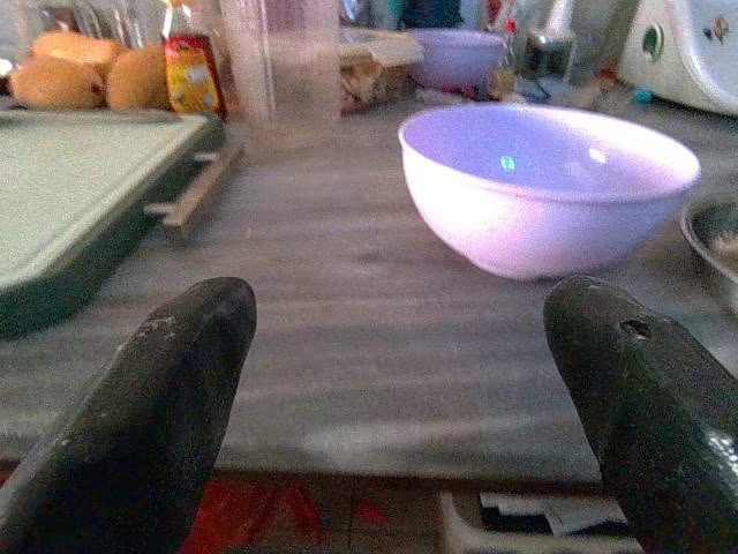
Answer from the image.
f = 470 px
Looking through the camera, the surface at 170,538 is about 66mm away.
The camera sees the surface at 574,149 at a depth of 274mm.
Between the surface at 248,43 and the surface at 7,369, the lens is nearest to the surface at 7,369.
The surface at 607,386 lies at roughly 76mm from the camera.
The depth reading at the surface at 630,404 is 70mm.
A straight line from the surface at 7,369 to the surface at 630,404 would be 218mm long.
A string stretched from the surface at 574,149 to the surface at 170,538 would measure 278mm.
